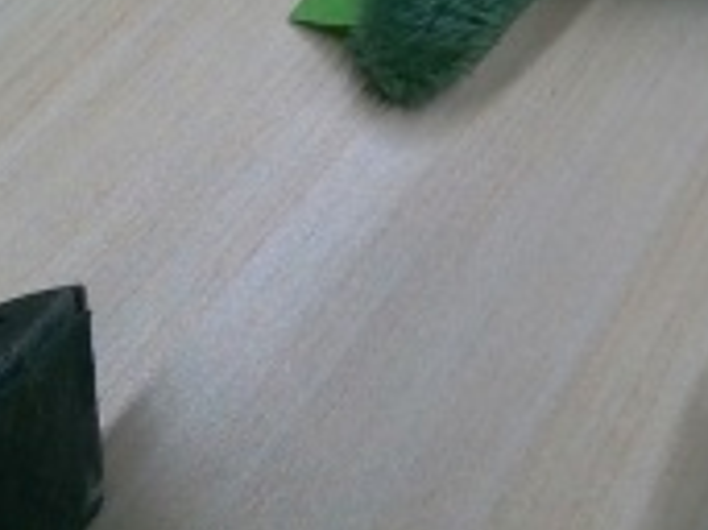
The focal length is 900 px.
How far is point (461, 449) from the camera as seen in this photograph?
0.104 metres

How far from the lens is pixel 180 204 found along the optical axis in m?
0.120

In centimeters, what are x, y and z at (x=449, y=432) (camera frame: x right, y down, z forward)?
(1.1, 2.0, 10.5)

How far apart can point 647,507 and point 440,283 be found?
3.6 cm

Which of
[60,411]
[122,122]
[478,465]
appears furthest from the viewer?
[122,122]

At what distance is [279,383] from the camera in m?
0.108

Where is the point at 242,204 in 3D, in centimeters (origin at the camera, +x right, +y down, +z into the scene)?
(-1.5, -0.8, 12.0)

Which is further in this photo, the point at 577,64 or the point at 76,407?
the point at 577,64

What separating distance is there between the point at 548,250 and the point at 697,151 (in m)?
0.027

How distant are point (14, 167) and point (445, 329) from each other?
62mm

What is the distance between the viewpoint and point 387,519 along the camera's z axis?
0.100m

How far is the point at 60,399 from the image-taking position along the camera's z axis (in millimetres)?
81

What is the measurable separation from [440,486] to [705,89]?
7.0 cm

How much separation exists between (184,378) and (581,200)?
0.057 m

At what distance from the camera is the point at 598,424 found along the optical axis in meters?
0.105

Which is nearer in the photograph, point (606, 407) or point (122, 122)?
point (606, 407)

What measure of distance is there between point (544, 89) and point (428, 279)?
3.6 cm

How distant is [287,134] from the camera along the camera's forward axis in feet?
0.412

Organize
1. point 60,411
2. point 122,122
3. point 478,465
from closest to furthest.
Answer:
point 60,411, point 478,465, point 122,122

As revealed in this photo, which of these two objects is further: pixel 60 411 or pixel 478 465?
pixel 478 465

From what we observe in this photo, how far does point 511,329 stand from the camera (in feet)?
0.365

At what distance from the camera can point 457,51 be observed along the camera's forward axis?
0.124 m

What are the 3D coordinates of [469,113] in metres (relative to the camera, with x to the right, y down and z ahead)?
(0.016, -0.021, 0.127)
